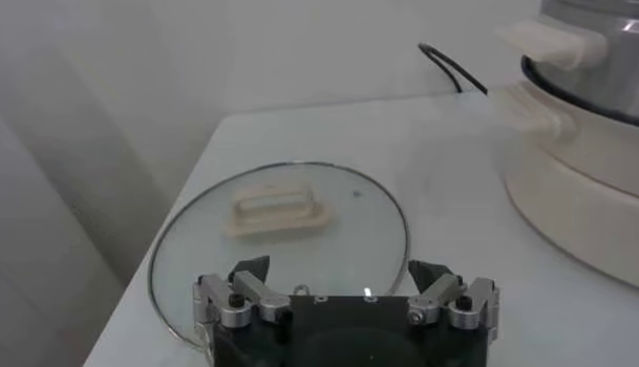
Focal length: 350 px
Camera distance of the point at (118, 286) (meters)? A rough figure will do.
Around 0.76 m.
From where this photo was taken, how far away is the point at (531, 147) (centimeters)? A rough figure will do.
It's 34 cm away.
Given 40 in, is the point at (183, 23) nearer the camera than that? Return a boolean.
True
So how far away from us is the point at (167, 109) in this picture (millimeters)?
The depth is 664 mm.
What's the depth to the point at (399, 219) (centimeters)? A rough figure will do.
I'd estimate 39 cm.
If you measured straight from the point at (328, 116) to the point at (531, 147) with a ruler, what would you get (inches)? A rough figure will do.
I'd say 14 in.
